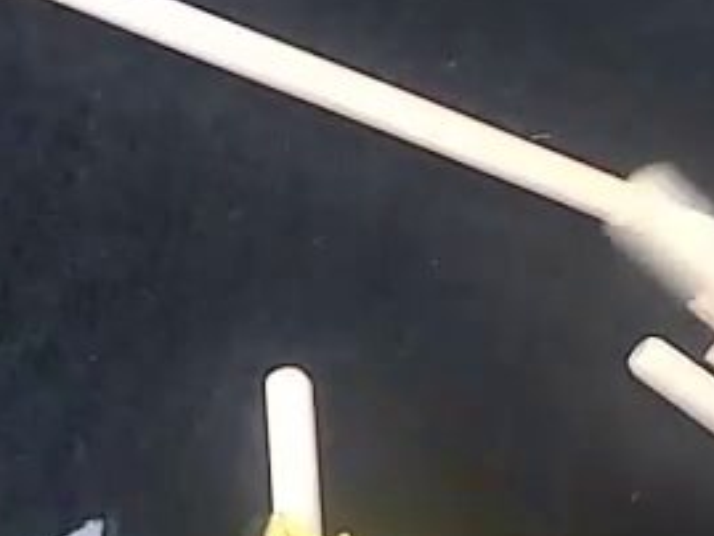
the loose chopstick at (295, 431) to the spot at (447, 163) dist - 0.041 meters
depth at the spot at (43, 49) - 0.158 meters
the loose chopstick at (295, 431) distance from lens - 0.150 meters
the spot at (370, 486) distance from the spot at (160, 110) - 0.056 meters
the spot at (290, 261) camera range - 0.156 meters
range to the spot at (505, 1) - 0.170 meters
